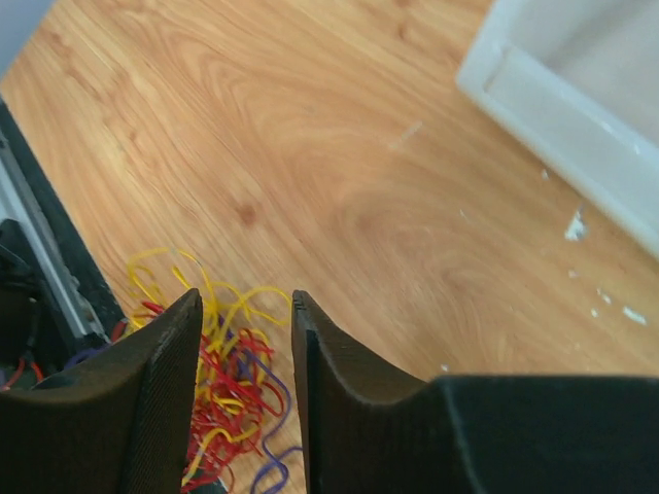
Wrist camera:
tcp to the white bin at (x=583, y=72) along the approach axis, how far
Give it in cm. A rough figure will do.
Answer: about 11 cm
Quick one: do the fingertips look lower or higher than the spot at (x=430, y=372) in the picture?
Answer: higher
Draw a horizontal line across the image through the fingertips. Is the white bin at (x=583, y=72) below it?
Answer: no
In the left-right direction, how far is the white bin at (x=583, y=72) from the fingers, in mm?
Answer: 154 mm to the right
